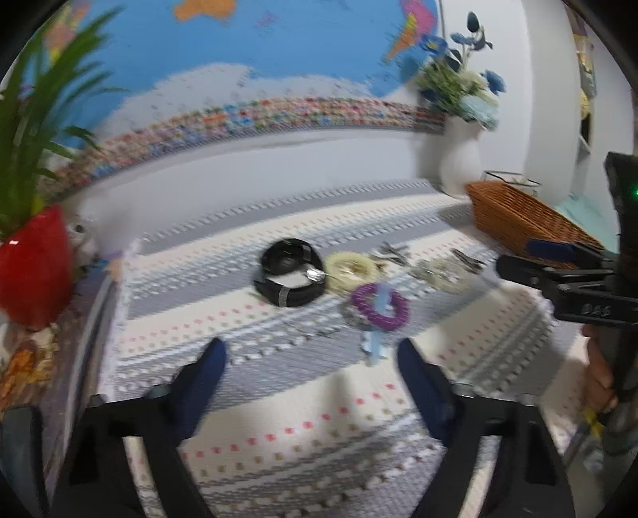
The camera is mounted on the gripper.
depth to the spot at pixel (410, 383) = 89 mm
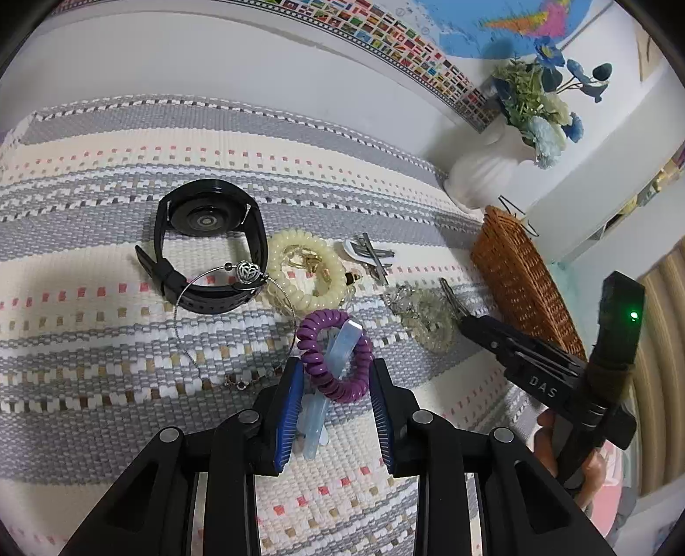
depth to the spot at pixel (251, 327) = 135 mm
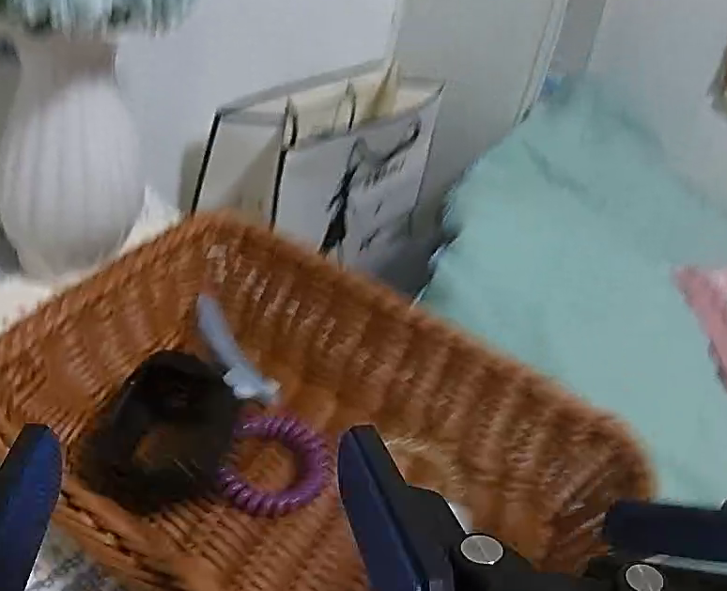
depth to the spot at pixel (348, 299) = 308 mm
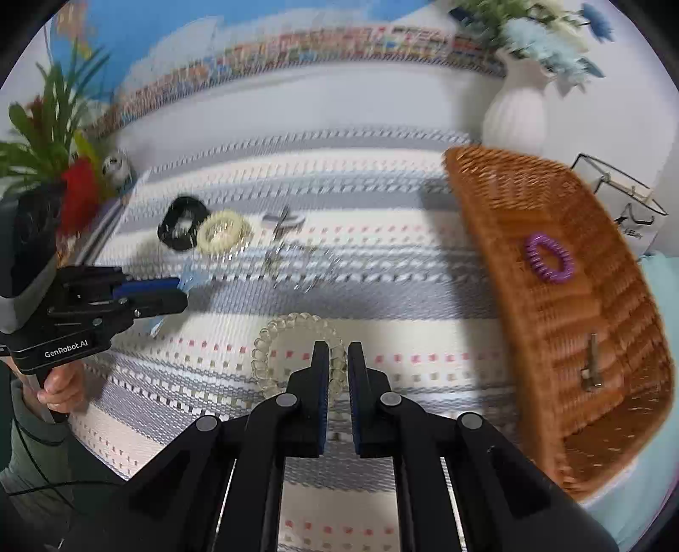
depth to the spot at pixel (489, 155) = 201 mm
